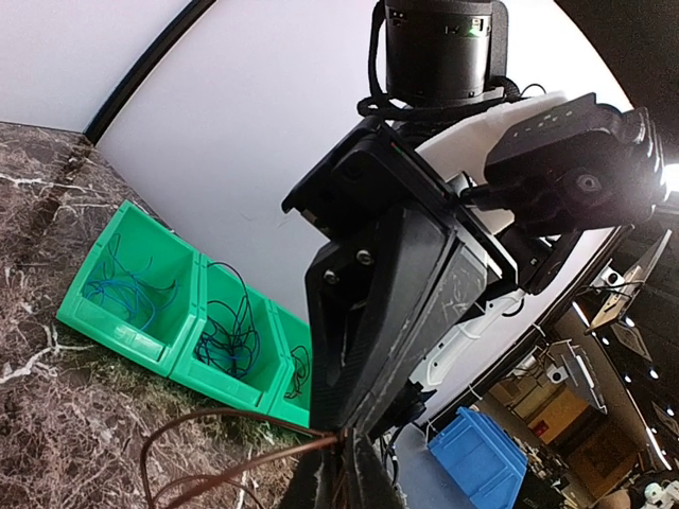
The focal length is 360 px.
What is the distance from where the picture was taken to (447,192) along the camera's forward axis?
14.0cm

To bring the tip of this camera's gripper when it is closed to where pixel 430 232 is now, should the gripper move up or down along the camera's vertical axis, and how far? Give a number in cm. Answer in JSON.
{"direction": "up", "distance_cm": 6.2}

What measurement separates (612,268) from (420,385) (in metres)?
0.603

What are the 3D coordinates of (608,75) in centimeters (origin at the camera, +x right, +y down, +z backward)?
(64.6, -41.9, -60.1)

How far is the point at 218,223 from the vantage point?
2.314ft

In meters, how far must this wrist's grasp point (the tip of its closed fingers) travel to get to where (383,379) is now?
0.025

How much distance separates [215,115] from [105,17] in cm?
29.9

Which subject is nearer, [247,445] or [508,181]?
[508,181]

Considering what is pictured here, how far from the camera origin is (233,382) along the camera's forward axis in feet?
1.161

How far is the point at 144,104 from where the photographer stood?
66.6 centimetres

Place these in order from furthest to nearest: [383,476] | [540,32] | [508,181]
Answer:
[540,32], [508,181], [383,476]

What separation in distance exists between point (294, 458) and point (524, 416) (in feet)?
15.738

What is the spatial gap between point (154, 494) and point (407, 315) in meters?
0.257

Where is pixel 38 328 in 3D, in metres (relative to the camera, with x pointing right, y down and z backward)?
(-0.259, 0.064, -0.247)

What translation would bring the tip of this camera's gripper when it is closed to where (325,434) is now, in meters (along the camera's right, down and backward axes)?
(-0.004, -0.001, -0.007)

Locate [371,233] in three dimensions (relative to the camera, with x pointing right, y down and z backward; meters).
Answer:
(0.015, -0.008, -0.134)

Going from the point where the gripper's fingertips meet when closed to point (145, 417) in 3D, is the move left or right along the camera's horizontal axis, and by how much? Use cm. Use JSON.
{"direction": "left", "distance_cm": 17.0}

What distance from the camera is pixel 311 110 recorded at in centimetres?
66.2

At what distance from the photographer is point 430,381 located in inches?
18.29

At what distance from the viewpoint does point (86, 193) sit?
0.467m

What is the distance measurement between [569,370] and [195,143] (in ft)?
3.274

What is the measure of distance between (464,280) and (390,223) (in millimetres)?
34

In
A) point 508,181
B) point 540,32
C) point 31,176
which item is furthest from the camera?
point 540,32

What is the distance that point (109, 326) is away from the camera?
0.278 metres

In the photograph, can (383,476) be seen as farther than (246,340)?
No

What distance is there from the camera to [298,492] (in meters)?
0.065

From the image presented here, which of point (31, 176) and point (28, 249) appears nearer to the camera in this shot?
point (28, 249)
